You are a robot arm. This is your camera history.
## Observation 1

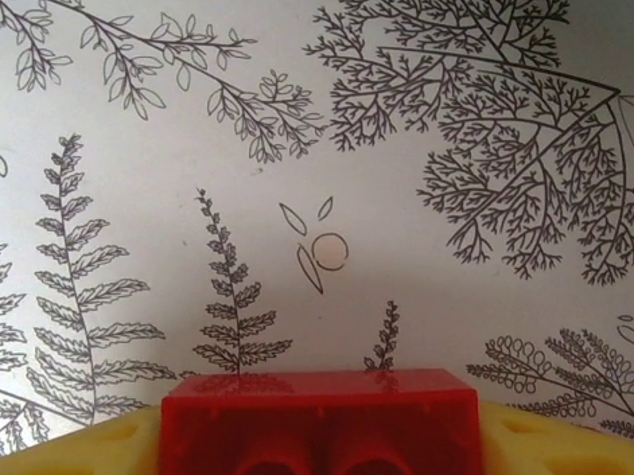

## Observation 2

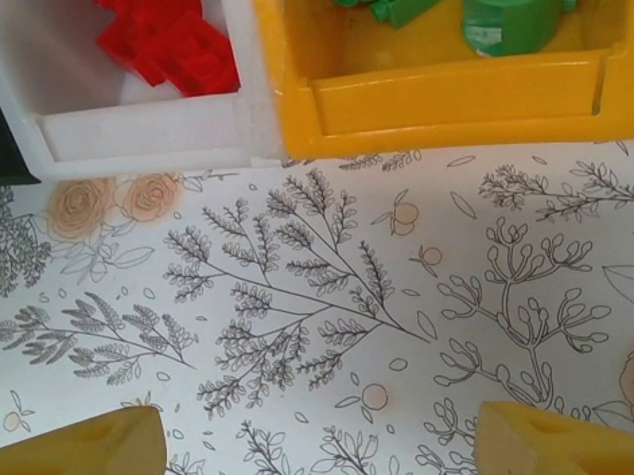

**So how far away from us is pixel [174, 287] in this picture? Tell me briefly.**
22.5 cm, roughly.

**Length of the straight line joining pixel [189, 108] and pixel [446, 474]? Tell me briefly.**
I get 15.7 cm.

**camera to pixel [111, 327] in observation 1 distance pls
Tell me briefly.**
I'd say 10.2 cm.

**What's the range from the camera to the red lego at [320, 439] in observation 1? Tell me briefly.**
8.2 cm.

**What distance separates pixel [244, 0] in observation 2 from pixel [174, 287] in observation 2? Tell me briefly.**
Looks like 12.0 cm.

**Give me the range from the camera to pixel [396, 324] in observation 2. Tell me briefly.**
About 19.1 cm from the camera.

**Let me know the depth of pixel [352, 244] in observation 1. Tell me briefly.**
Somewhere near 10.4 cm.

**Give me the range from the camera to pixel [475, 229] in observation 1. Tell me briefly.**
The depth is 10.5 cm.

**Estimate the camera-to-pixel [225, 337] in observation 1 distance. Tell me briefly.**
I'd estimate 10.2 cm.

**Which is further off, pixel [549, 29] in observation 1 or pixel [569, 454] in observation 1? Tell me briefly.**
I'd go with pixel [549, 29] in observation 1.

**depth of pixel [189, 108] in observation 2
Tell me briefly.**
Somewhere near 19.8 cm.

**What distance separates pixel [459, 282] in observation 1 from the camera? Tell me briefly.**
It's about 10.4 cm away.

